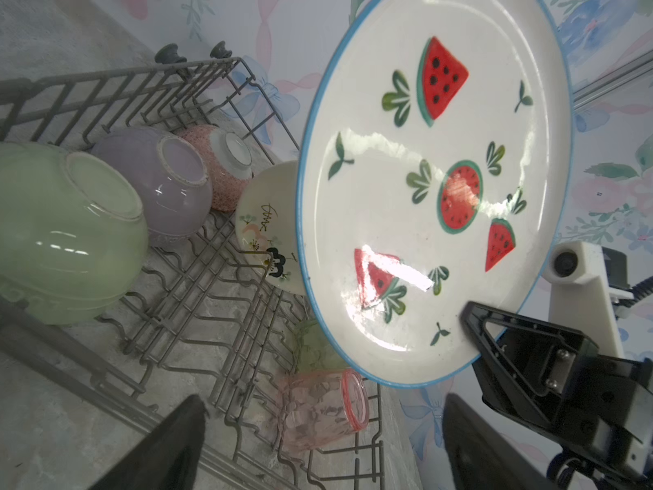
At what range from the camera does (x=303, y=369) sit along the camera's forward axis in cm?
38.7

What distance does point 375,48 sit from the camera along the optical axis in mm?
120

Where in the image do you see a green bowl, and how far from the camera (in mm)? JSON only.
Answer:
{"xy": [35, 229], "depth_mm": 141}

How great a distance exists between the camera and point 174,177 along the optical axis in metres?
0.25

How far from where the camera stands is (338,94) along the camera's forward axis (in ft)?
0.38

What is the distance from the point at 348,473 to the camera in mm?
415

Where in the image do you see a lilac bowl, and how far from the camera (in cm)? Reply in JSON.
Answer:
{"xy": [167, 187], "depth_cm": 24.0}

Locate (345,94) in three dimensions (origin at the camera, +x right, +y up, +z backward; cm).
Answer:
(0.8, 6.0, -11.8)

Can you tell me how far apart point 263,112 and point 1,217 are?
0.49 metres

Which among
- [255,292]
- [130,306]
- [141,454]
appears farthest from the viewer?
[255,292]

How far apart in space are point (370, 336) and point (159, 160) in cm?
22.4

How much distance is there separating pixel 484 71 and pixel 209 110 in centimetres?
41.6

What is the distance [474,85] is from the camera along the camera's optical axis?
0.16 m

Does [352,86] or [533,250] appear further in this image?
[533,250]

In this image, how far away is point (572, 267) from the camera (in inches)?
8.59

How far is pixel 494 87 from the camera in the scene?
163mm

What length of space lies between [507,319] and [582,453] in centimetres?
7.9

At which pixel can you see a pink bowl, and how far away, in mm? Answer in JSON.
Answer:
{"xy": [226, 165], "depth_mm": 351}

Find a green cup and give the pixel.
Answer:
(314, 347)

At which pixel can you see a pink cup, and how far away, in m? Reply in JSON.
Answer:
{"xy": [320, 411], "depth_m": 0.312}

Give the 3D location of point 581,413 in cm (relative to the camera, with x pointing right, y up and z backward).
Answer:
(15.6, -9.6, -16.6)

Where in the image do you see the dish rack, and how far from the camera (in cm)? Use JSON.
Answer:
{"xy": [210, 297], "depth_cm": 31.8}

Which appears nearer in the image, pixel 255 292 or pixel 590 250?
pixel 590 250
